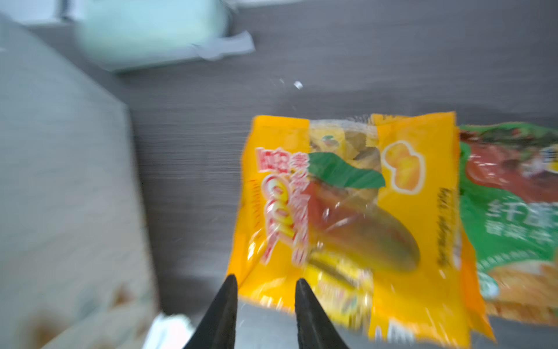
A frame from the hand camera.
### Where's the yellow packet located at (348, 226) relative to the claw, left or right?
Right

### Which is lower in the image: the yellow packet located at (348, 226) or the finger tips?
The finger tips

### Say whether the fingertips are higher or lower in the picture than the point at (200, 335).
Higher

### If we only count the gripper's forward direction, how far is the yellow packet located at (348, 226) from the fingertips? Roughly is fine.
4 cm

